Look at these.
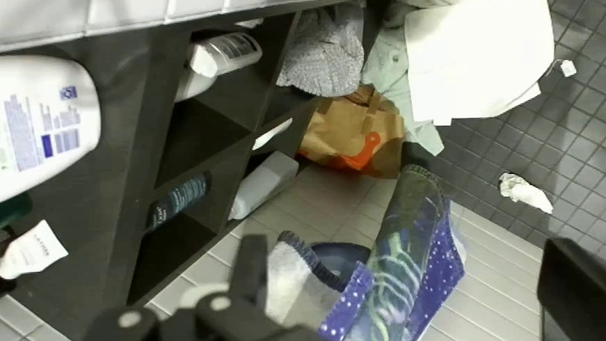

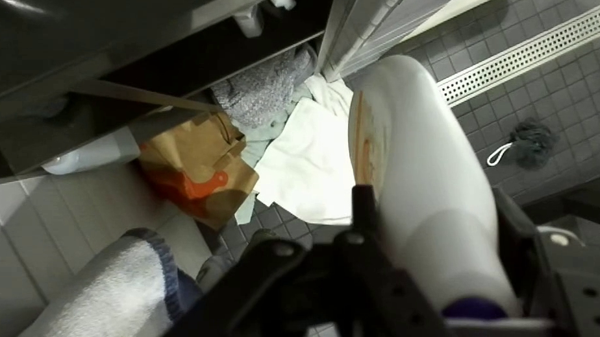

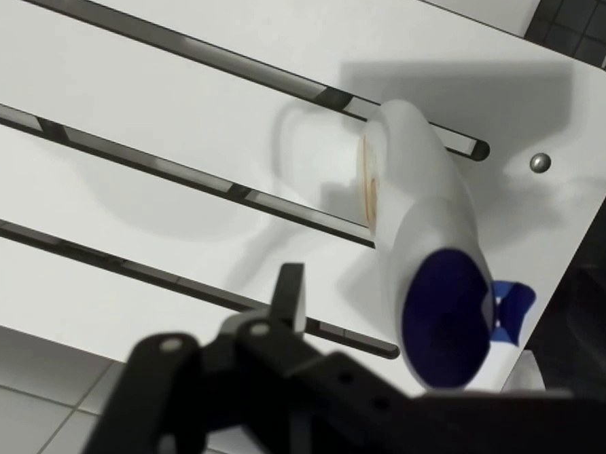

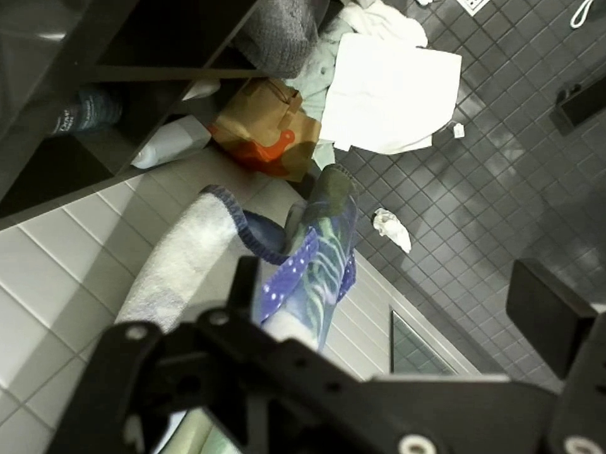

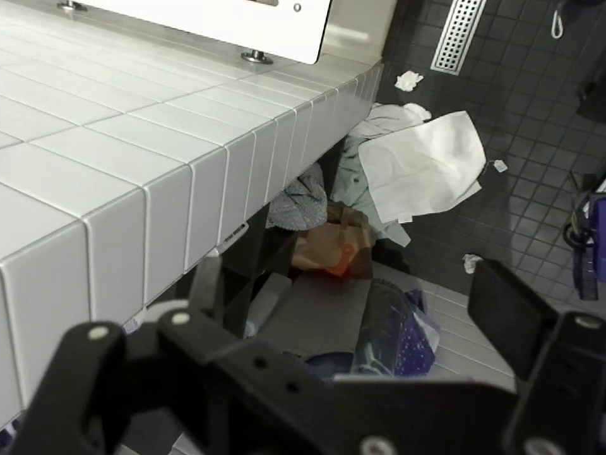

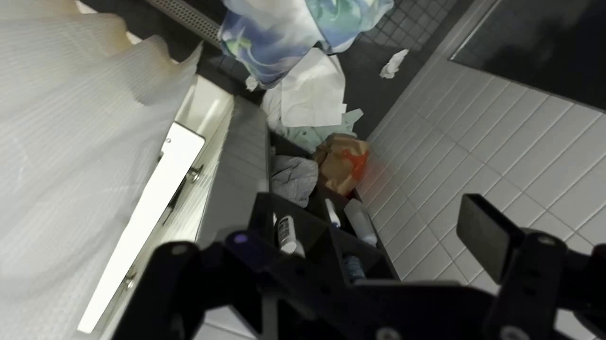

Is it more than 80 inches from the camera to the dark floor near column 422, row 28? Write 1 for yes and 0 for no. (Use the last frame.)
0
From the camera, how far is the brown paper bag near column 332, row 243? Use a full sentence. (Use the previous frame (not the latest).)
The range from the camera to the brown paper bag near column 332, row 243 is 50.9 inches.
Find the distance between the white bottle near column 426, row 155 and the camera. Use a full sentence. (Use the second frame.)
From the look of it, the white bottle near column 426, row 155 is 5.8 inches from the camera.
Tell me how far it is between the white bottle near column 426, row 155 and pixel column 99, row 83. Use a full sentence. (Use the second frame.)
The distance separating the white bottle near column 426, row 155 and pixel column 99, row 83 is roughly 11.0 inches.
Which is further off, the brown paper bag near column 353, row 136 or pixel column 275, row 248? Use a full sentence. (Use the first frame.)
Between the brown paper bag near column 353, row 136 and pixel column 275, row 248, the one lying at greater depth is the brown paper bag near column 353, row 136.
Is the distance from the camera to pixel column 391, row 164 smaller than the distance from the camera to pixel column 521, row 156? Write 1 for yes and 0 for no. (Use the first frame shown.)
1
